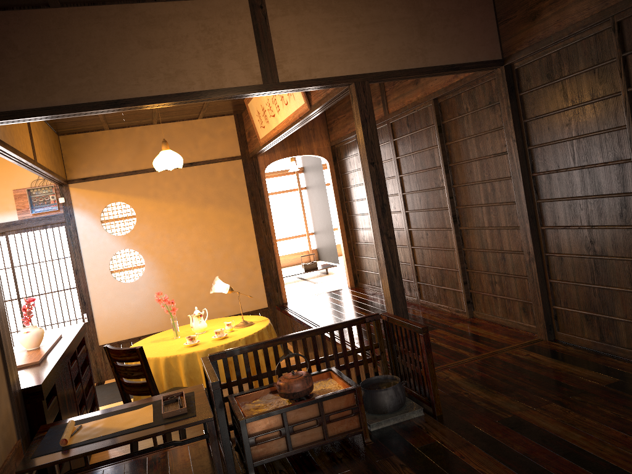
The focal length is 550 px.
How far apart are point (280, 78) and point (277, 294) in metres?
4.37

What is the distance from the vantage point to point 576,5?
3203mm

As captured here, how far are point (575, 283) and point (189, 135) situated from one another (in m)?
5.01

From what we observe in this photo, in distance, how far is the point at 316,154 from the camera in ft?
24.8

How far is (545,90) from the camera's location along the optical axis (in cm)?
364

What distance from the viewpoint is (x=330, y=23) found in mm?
3521

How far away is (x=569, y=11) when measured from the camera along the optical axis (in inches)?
128

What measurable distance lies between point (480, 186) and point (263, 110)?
2465 mm

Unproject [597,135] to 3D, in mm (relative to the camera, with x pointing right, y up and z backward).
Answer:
(1701, 517, -3304)

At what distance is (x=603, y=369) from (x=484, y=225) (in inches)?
62.8

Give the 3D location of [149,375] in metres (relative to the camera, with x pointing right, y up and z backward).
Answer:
(-1.13, -1.05, -3.72)

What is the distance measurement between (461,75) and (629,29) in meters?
1.57

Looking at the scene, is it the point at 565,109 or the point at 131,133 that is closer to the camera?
the point at 565,109

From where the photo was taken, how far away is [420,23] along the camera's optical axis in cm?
371

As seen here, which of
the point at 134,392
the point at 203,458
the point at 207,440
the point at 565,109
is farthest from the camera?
the point at 134,392

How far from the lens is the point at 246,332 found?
4.78 meters

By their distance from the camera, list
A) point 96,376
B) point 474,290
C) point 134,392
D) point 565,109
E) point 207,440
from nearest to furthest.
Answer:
point 207,440, point 565,109, point 134,392, point 474,290, point 96,376

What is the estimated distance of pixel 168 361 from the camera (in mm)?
4435

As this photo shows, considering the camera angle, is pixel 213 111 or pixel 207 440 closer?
pixel 207 440

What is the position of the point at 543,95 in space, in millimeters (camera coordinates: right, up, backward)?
(1527, 841, -3673)

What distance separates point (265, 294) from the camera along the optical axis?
24.0 ft

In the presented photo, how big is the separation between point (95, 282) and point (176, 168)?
5.65 ft

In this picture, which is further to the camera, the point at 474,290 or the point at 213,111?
the point at 213,111
